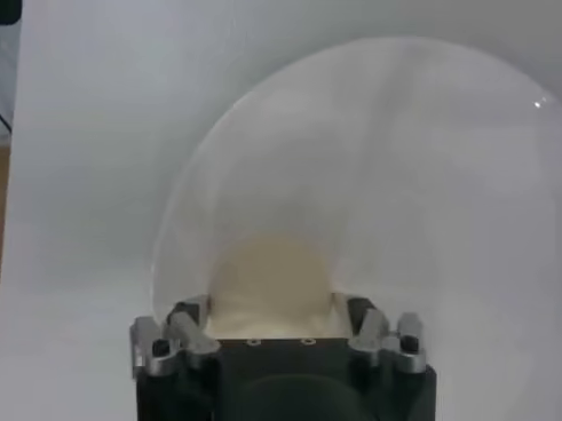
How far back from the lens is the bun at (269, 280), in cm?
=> 24 centimeters
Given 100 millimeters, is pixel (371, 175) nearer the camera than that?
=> no
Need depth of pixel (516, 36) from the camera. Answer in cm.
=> 27 centimeters
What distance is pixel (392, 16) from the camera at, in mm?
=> 254 millimeters
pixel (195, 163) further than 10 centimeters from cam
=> yes
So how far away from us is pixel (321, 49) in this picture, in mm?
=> 245 millimeters
